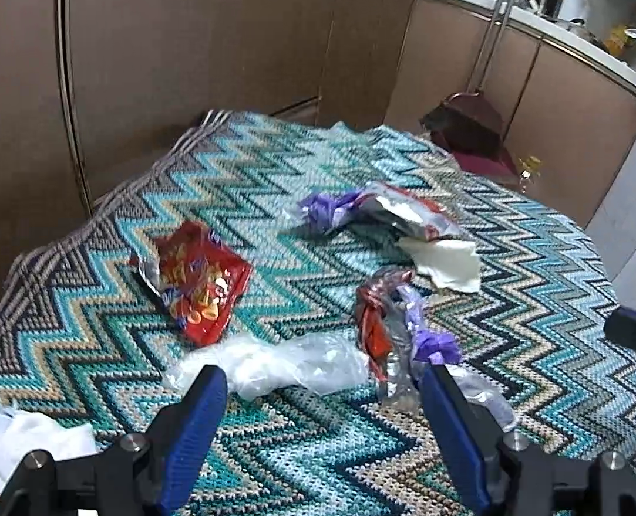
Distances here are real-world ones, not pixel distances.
The direct distance between point (194, 214) and point (585, 147) works out to 1.29 m.
Relative to the camera, point (77, 12) sits at a depth of 0.22 m.
The distance between the lens and point (525, 397) is 0.22 m.
